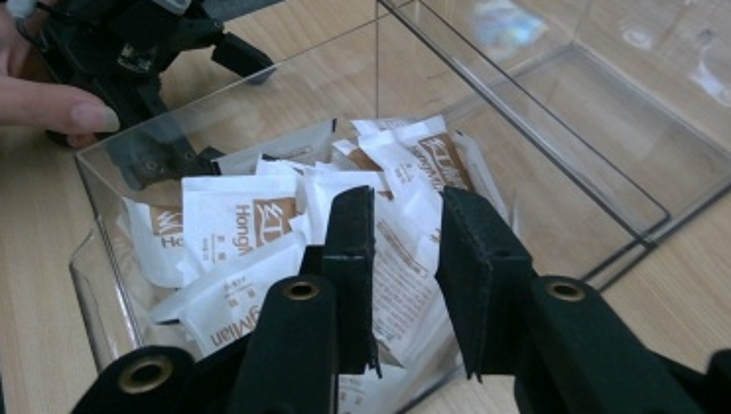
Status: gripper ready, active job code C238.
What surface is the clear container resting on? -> It is resting on a light wood-grain tabletop.
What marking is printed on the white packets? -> Brown lettering and logos
hey which is further back, the spot at (446,10) or the spot at (93,0) -> The spot at (446,10)
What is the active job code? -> The active job code is C238.
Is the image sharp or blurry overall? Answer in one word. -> Blurry
The sachets at (247,223) and the spot at (211,373): distance (m)? -> Roughly 0.126 m
Say the depth of the spot at (402,393). Use m. -> Roughly 0.154 m
Relative to the camera, is the spot at (52,393) farther off than the sachets at (247,223)? -> Yes
